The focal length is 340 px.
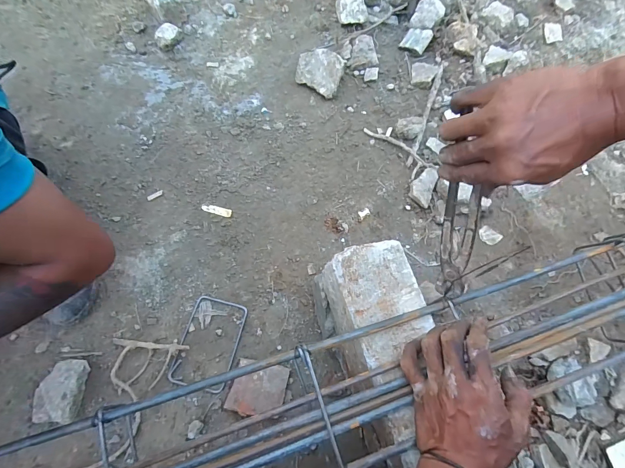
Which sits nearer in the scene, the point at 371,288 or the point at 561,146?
the point at 561,146

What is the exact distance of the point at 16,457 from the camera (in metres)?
0.48

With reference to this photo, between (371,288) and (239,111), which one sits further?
(239,111)

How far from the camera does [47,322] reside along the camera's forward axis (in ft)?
1.82

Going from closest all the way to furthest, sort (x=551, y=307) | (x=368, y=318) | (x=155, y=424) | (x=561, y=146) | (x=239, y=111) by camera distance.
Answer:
(x=561, y=146) < (x=368, y=318) < (x=155, y=424) < (x=551, y=307) < (x=239, y=111)

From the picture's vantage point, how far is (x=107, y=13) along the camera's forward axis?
0.84 metres

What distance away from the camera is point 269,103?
769 millimetres

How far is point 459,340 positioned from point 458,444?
0.314 ft

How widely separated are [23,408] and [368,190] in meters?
0.68

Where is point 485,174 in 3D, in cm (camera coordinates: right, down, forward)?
(15.6, -5.3, 30.6)

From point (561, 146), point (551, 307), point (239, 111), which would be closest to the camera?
point (561, 146)

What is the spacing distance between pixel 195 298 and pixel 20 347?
27.8 centimetres

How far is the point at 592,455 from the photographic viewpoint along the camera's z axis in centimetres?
54.8

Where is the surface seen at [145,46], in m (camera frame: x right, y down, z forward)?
(-0.399, -0.448, 0.808)

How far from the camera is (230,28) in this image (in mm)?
841

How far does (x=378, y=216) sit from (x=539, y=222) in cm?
31.2

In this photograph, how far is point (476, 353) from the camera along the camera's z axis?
13.36 inches

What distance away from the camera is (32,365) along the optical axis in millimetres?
536

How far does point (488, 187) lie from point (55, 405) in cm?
65.2

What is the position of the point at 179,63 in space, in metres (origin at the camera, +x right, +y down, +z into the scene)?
(-0.314, -0.402, 0.797)

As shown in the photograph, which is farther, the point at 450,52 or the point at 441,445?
the point at 450,52

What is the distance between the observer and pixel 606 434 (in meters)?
0.55

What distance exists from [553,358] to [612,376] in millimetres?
96
